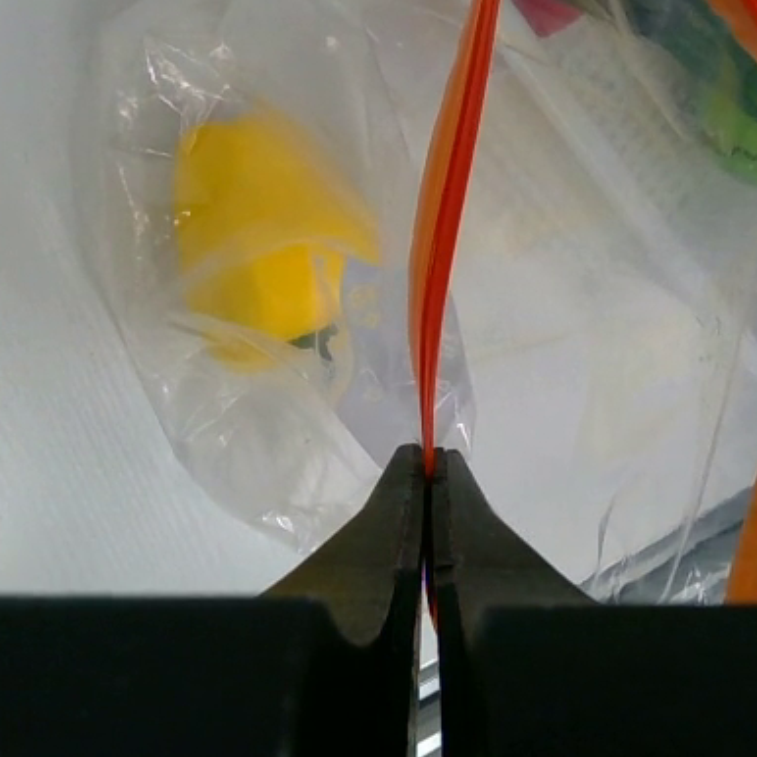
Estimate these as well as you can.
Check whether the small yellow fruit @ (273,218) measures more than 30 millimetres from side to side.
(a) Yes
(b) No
(a) Yes
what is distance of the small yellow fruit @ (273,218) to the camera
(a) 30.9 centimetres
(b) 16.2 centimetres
(a) 30.9 centimetres
